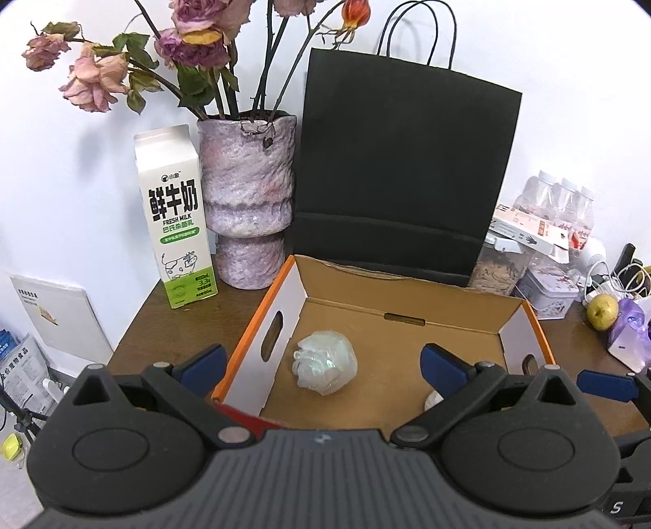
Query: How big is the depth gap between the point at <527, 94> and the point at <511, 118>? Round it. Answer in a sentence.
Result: The point at <527, 94> is 3 inches farther back.
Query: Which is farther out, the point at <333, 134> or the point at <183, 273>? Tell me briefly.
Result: The point at <183, 273>.
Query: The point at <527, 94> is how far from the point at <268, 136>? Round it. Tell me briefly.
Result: Somewhere around 16 inches.
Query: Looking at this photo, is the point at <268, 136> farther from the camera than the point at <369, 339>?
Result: no
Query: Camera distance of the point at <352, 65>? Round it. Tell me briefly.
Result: Close to 11 inches.
